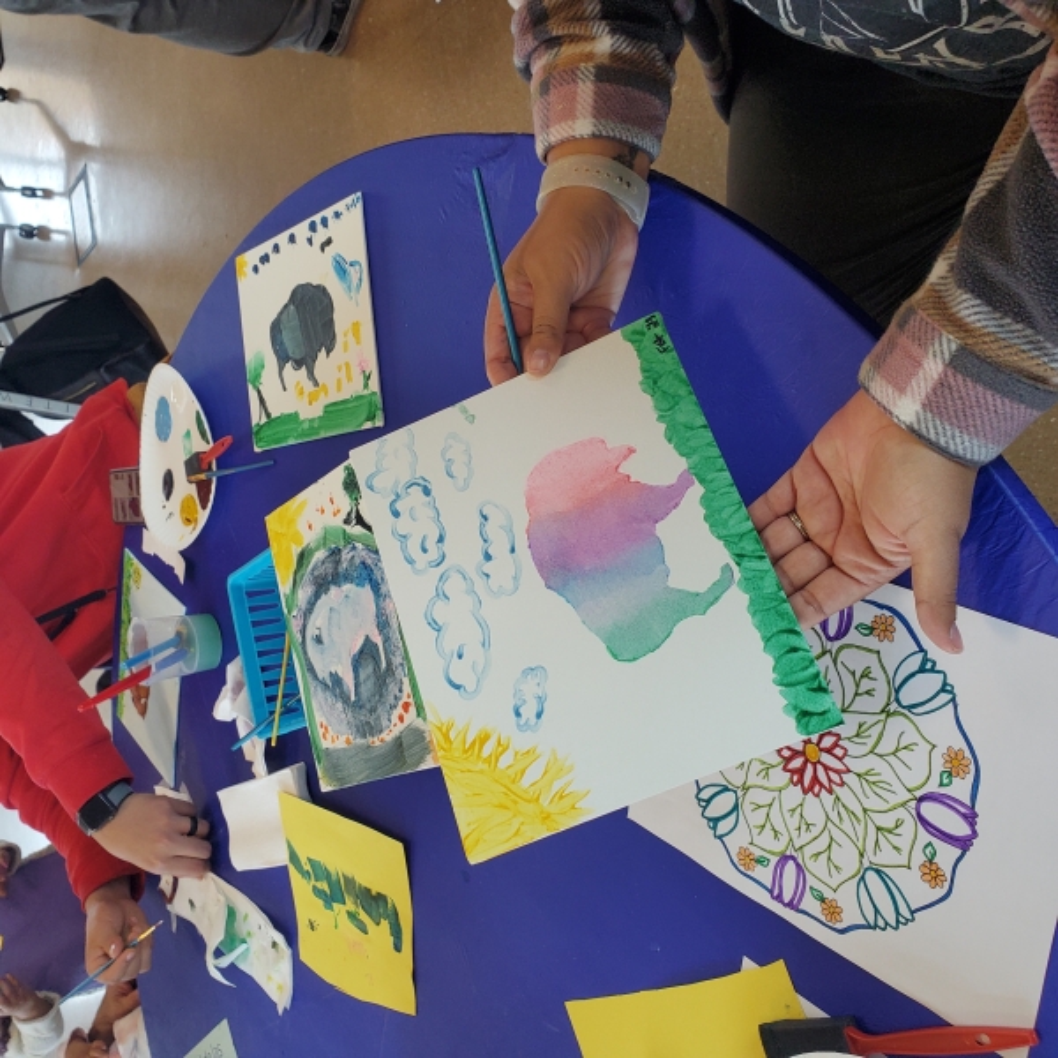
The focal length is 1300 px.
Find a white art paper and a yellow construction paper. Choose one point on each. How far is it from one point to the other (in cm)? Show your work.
White art paper: pixel (573, 591), depth ≈ 90.8 cm
Yellow construction paper: pixel (686, 1018), depth ≈ 93.6 cm
Offset across the image ≈ 31.8 cm
Depth offset = 93.6 − 90.8 = 2.8 cm
Distance = √(offset across the image² + depth offset²) = √(31.8² + 2.8²) = 31.9 cm
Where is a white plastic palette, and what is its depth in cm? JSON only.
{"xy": [168, 457], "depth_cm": 140.3}
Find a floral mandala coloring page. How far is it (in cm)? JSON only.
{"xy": [857, 787], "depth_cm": 86.4}
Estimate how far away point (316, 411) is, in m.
1.192
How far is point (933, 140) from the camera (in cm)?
102.3
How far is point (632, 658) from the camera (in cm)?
88.2
